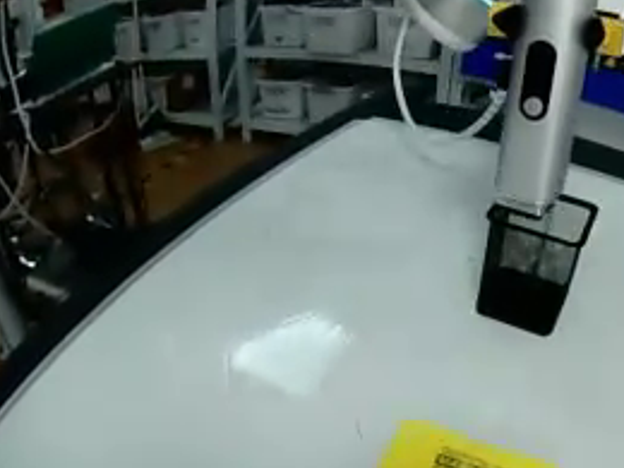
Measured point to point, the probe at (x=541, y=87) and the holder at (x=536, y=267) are 14.3cm apart.
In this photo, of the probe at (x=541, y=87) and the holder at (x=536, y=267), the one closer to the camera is the probe.
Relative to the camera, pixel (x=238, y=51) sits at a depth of 266.0cm.
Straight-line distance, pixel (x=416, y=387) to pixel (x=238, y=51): 261.5cm.
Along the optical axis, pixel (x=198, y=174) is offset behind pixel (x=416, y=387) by 226.6cm.
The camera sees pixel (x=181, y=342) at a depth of 43.5cm.
